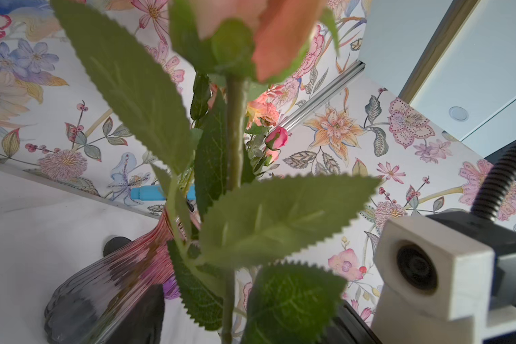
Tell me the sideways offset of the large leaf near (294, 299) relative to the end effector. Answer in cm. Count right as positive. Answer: +1.8
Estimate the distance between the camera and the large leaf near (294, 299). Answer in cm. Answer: 6.2
